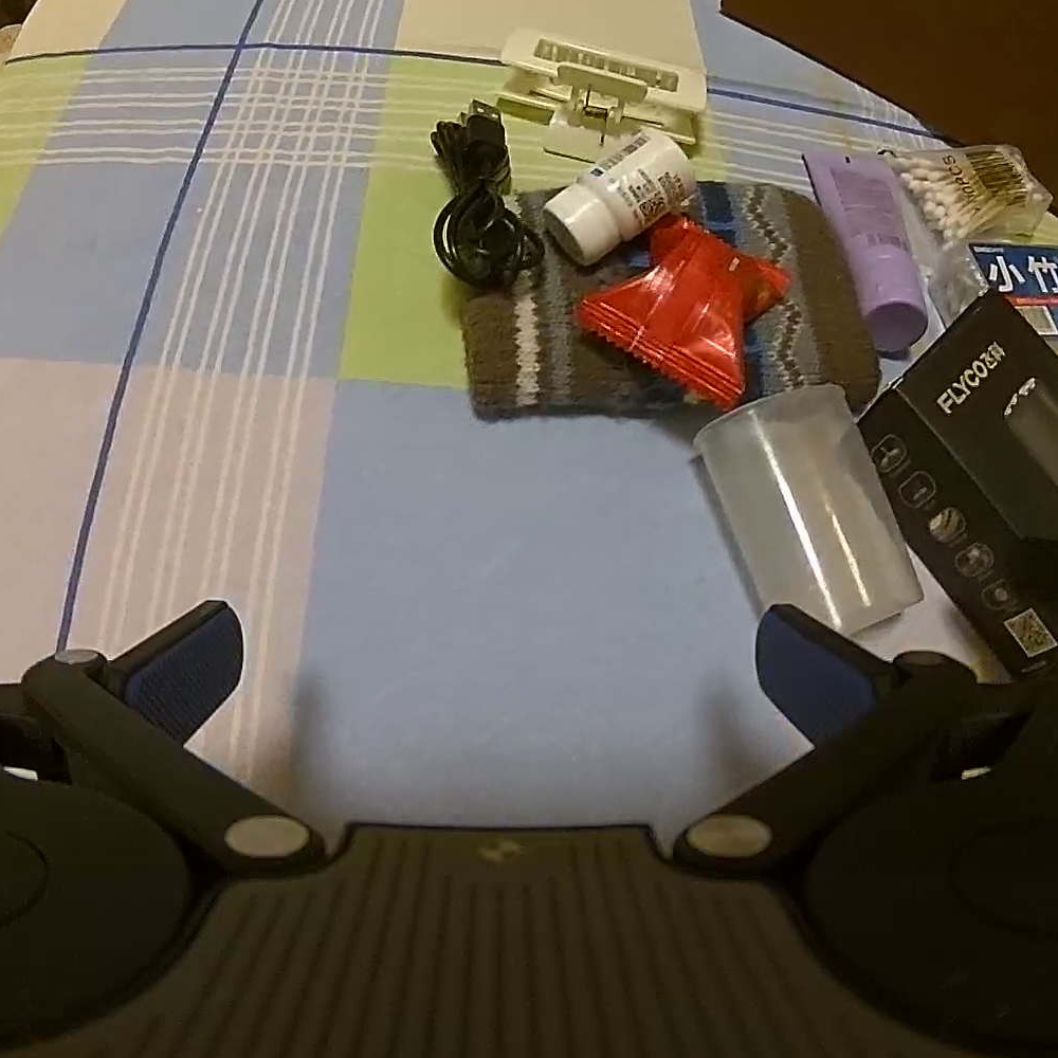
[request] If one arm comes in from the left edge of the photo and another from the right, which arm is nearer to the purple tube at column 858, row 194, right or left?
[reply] Right
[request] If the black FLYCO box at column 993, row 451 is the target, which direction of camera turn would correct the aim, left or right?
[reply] Right
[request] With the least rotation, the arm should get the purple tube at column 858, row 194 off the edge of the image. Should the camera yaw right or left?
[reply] Left
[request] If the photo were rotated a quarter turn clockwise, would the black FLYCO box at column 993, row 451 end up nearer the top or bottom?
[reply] Bottom
